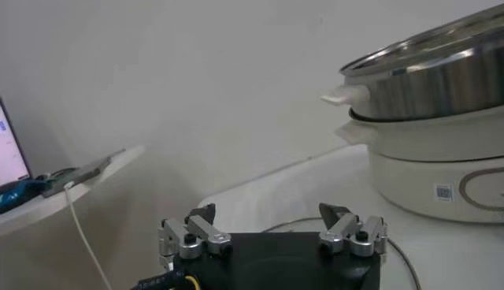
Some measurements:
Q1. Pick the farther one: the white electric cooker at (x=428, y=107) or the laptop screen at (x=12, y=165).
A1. The laptop screen

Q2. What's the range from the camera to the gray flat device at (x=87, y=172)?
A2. Around 15.4 inches

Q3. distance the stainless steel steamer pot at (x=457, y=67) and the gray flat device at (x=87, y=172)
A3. Around 19.0 inches

